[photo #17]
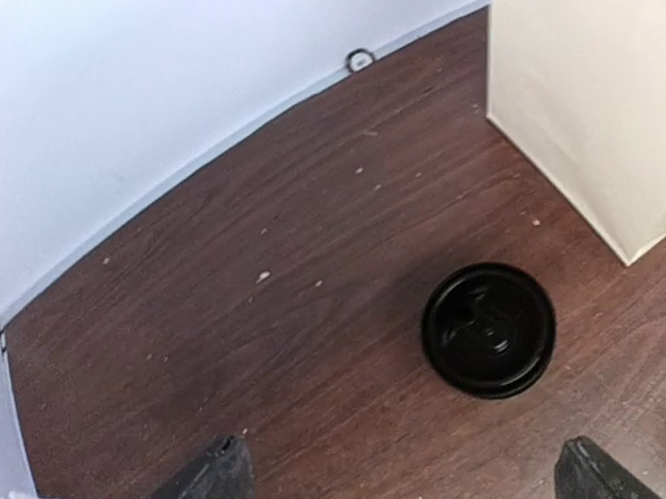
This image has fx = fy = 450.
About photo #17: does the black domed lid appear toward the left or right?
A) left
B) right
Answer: B)
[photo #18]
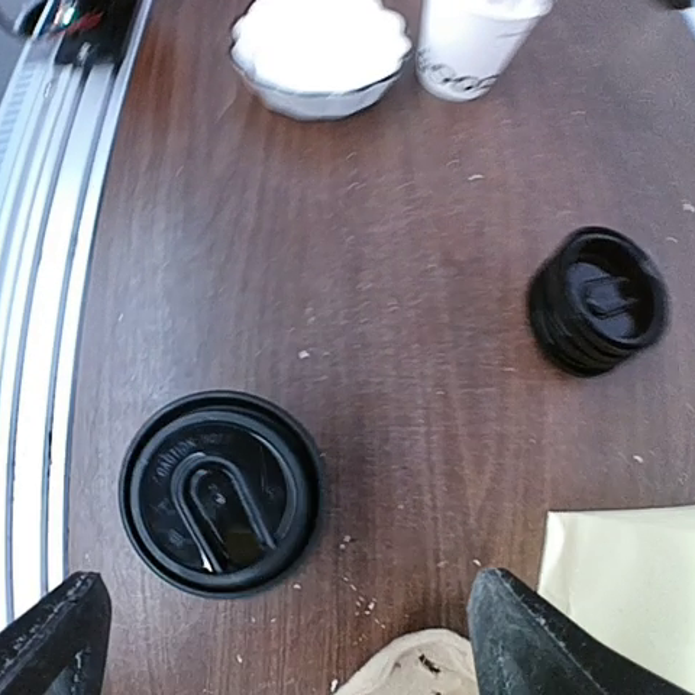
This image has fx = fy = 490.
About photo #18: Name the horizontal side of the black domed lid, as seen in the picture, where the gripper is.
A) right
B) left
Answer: A)
